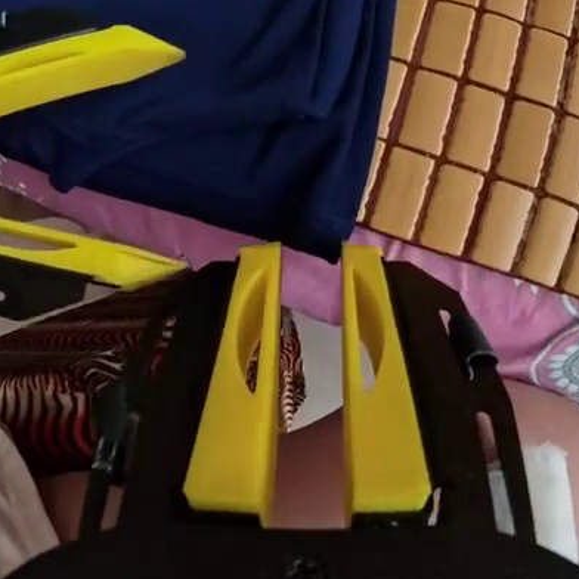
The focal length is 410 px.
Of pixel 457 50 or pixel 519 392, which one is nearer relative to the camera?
pixel 457 50

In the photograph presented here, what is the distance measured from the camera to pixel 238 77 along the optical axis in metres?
0.191

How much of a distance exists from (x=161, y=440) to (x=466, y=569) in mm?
53

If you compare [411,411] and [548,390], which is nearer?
[411,411]

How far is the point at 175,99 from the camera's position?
0.200m

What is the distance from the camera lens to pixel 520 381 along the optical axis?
231mm

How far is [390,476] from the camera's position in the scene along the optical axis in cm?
6.3

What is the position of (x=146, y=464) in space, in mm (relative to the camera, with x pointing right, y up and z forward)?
(-24, -30, 65)

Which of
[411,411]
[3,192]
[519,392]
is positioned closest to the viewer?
[411,411]

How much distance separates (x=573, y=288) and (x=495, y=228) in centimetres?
5.5

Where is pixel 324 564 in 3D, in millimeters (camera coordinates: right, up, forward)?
(4, -37, 48)

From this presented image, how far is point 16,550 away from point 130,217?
0.253 m

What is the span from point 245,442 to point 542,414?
0.217 m

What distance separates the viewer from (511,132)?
0.181 m

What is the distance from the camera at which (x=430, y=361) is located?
0.081 m

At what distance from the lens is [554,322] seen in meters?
0.199

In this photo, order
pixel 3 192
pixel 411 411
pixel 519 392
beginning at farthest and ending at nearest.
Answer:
pixel 3 192 > pixel 519 392 > pixel 411 411

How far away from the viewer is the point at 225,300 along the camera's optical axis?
0.319 ft

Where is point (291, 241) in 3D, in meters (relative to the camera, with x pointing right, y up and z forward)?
(0.001, 0.026, 0.219)

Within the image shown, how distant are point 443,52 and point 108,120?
0.633 ft

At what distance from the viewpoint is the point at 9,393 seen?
1.102 feet

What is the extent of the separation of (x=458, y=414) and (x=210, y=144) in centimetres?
18.7

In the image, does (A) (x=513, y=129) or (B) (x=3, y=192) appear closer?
(A) (x=513, y=129)
